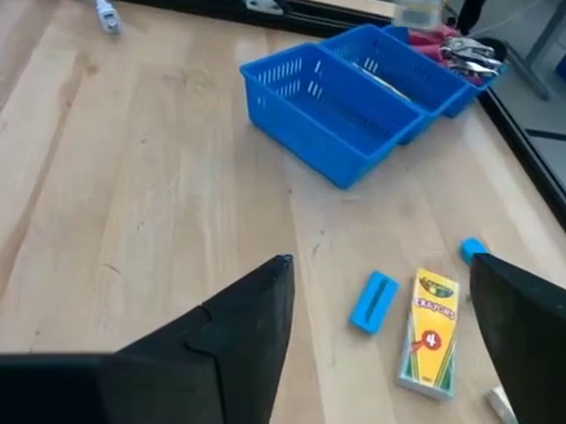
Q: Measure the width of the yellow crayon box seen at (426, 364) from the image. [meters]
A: Somewhere near 0.04 m.
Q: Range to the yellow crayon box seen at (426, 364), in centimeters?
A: The yellow crayon box seen at (426, 364) sits about 28 cm away.
